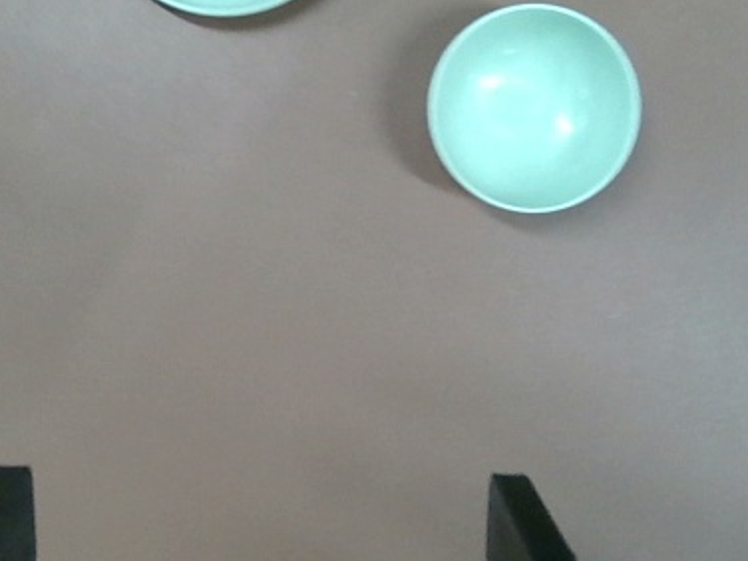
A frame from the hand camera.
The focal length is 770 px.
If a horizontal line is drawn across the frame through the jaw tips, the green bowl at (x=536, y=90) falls above it.
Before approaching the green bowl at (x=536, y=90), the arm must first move 6.6 inches to the right and 4.8 inches up.
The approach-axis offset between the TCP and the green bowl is 15.3 inches.
